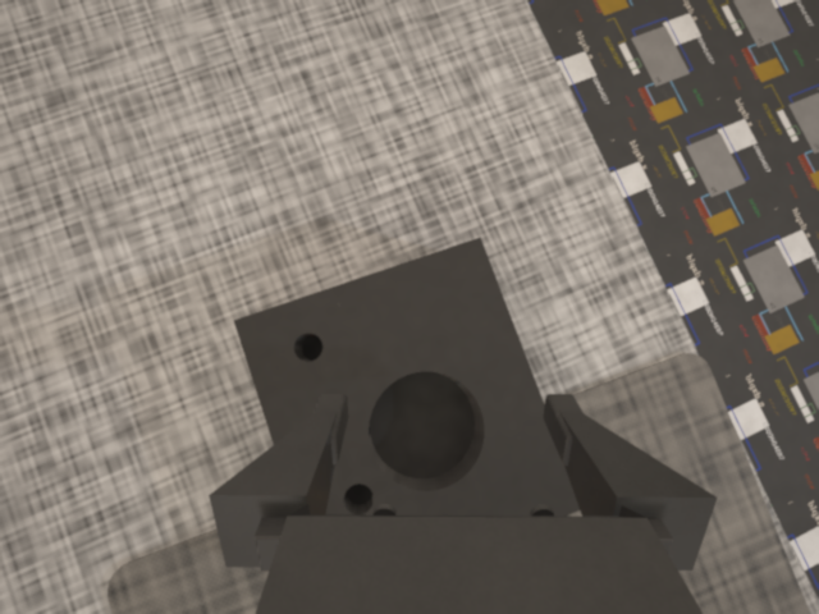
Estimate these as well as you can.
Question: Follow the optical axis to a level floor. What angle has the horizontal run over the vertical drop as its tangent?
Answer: roughly 8 deg

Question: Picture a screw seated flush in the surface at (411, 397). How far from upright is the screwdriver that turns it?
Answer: roughly 0 deg

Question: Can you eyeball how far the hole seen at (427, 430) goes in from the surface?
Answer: roughly 2 centimetres

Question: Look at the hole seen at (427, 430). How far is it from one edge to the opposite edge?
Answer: roughly 5 centimetres

